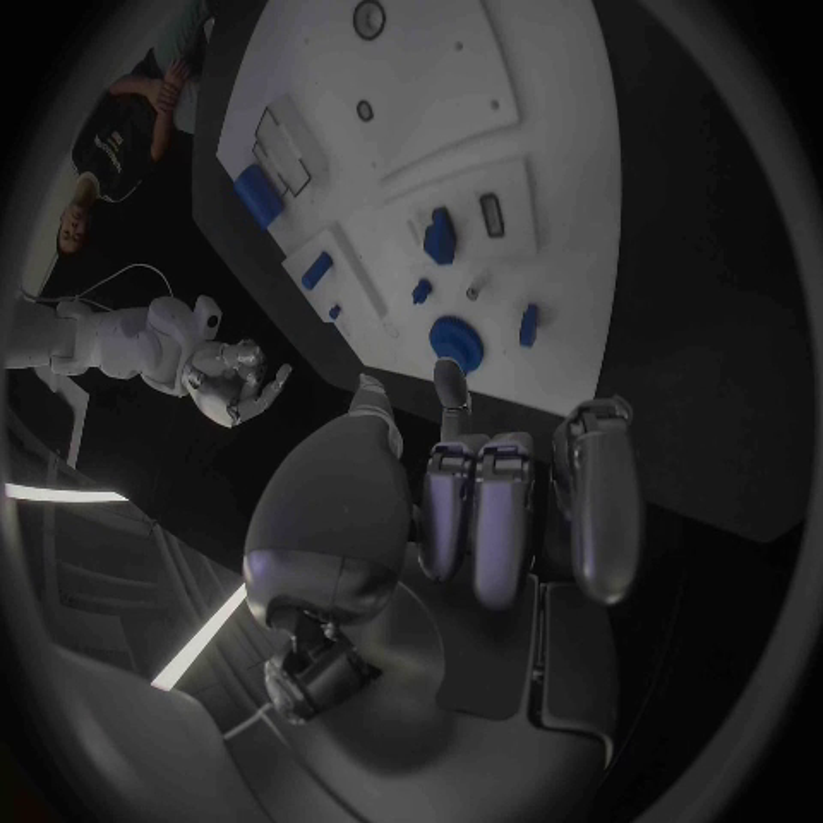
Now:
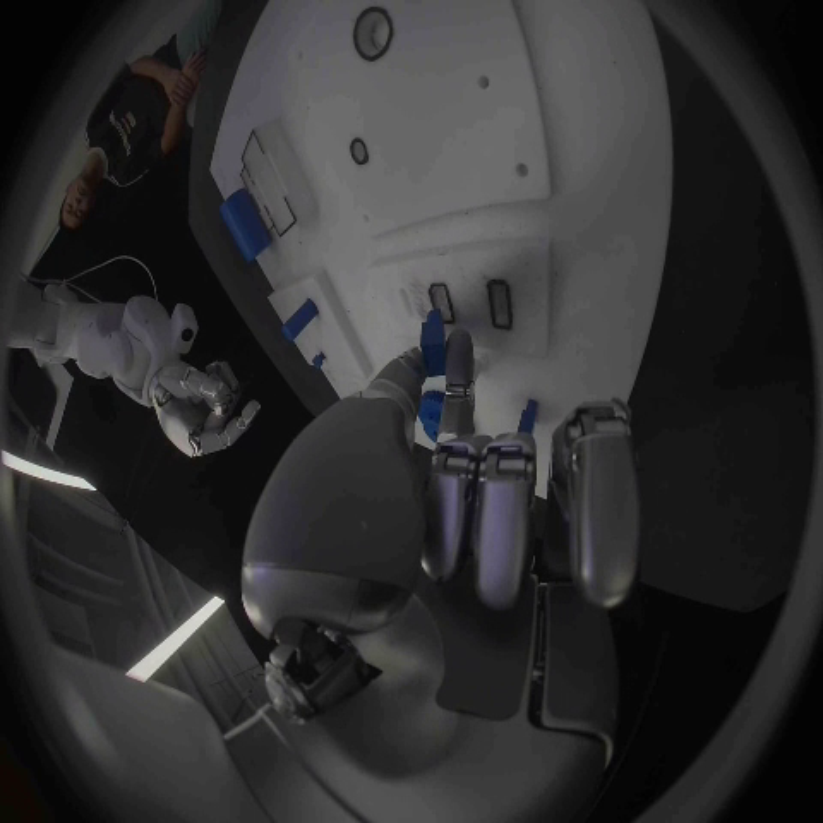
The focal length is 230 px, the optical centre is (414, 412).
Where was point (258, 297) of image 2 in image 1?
[267, 272]
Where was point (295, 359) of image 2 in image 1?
[310, 321]
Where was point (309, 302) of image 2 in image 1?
[323, 255]
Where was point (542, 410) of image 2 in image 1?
[541, 314]
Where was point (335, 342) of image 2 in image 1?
[350, 288]
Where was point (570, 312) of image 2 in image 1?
[550, 214]
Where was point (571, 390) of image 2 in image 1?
[563, 287]
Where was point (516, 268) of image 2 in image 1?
[501, 183]
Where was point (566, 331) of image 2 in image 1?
[550, 232]
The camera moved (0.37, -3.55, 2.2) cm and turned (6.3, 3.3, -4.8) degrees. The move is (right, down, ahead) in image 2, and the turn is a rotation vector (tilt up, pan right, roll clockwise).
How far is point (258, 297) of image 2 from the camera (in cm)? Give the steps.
Same point in image 1: (267, 272)
Lens distortion: too large to triangulate
Depth ≈ 34.9 cm
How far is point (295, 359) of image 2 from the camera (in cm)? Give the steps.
Same point in image 1: (310, 321)
Lens distortion: too large to triangulate
Depth ≈ 43.6 cm
